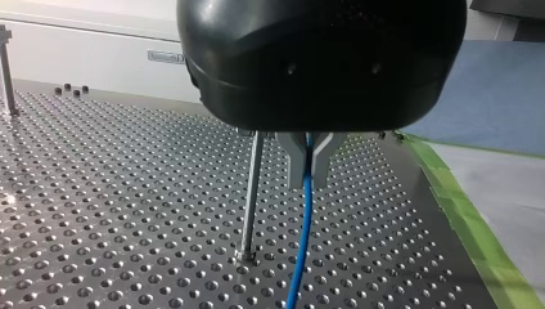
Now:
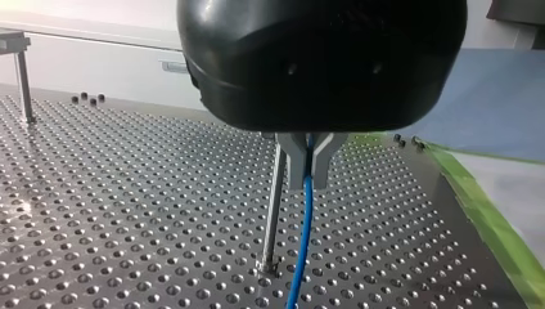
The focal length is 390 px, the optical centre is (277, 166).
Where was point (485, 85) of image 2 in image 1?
[465, 76]
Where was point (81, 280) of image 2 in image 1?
[66, 270]
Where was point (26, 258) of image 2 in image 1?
[12, 250]
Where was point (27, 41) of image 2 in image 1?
[9, 34]
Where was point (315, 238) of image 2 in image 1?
[293, 228]
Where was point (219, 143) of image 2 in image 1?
[202, 135]
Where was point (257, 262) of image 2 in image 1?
[236, 251]
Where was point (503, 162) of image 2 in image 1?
[478, 153]
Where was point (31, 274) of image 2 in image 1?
[17, 265]
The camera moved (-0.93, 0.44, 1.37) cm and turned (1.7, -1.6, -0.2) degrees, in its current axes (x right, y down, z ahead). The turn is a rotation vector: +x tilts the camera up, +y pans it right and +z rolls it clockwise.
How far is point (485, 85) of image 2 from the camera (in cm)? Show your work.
Match in image 1: (465, 76)
Lens distortion: small
With the camera's turn undone = (465, 76) rotated by (-1.7, 1.6, 0.2) degrees = (478, 88)
Disparity in x = 478 - 485 = -7 px, too small to triangulate
Depth ≈ 91.9 cm
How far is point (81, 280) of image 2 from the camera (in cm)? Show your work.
Match in image 1: (66, 270)
Lens distortion: small
With the camera's turn undone = (66, 270) rotated by (-1.7, 1.6, 0.2) degrees = (78, 280)
Disparity in x = 78 - 81 = -3 px, too small to triangulate
Depth ≈ 26.4 cm
